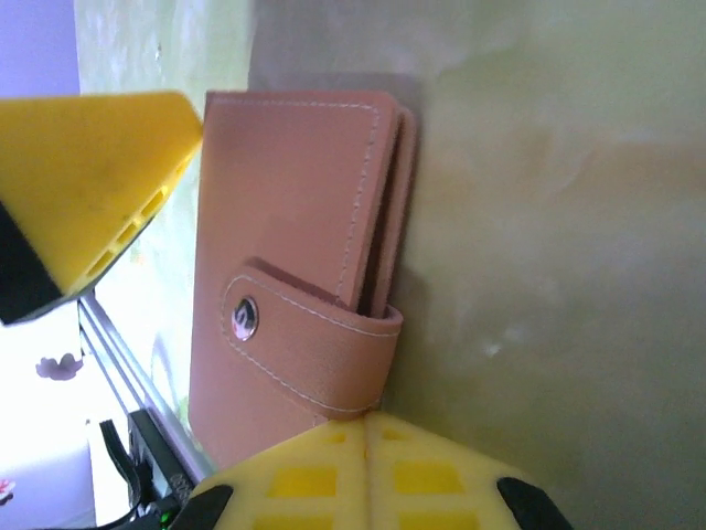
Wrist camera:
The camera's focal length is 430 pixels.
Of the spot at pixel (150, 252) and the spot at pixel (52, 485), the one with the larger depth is the spot at pixel (52, 485).
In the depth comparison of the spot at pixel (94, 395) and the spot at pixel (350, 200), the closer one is the spot at pixel (350, 200).
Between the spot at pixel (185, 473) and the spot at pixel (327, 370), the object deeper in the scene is the spot at pixel (185, 473).
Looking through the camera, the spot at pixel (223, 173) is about 118 millimeters away.
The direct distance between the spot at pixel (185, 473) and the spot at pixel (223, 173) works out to 175 millimeters.
